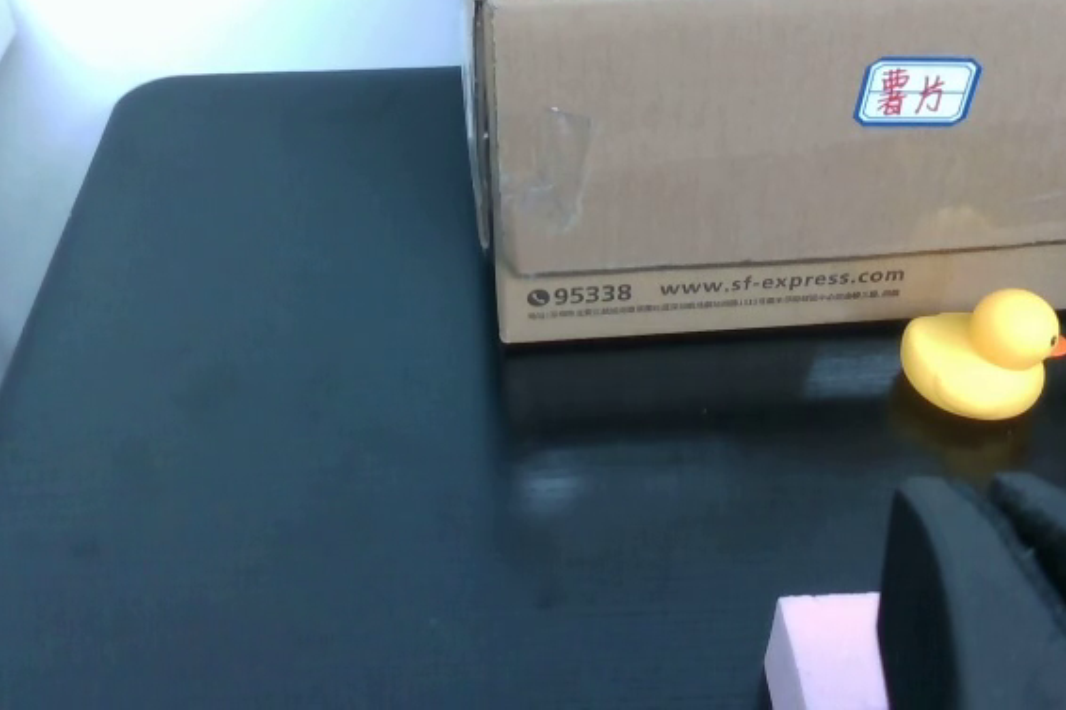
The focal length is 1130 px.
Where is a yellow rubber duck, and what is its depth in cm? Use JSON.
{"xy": [982, 353], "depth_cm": 41.3}
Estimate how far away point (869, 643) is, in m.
0.317
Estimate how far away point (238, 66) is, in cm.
61.0
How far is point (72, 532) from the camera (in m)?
0.382
